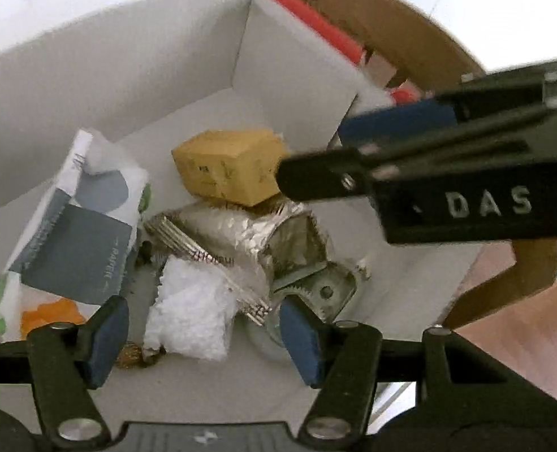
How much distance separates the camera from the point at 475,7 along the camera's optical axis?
4.615 feet

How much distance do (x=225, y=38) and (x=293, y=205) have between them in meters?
0.136

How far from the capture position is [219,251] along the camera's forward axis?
0.766 feet

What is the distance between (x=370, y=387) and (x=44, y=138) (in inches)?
9.00

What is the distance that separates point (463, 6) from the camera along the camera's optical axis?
1441 millimetres

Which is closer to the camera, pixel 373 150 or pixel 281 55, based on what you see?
pixel 373 150

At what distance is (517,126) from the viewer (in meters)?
0.098

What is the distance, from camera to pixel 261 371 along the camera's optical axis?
23.7 cm

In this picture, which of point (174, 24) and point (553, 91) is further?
point (174, 24)

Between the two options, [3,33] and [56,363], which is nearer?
[56,363]

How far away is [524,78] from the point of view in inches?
5.69

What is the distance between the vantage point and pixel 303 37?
248 mm

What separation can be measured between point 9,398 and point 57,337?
0.485ft

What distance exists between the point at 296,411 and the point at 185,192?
0.512 feet

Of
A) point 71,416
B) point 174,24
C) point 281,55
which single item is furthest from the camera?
point 281,55

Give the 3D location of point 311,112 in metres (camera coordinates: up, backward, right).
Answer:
(0.077, -0.283, 0.024)

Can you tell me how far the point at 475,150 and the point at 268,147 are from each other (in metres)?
0.142

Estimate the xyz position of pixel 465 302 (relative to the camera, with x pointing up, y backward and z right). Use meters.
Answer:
(-0.092, -0.470, 0.227)

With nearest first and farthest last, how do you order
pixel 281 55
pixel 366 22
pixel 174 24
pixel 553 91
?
pixel 553 91, pixel 174 24, pixel 281 55, pixel 366 22

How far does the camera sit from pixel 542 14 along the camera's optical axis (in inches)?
47.96

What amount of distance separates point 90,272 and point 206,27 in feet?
0.572

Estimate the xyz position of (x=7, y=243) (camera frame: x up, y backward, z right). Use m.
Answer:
(-0.013, -0.222, -0.164)

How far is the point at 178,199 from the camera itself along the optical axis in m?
0.272
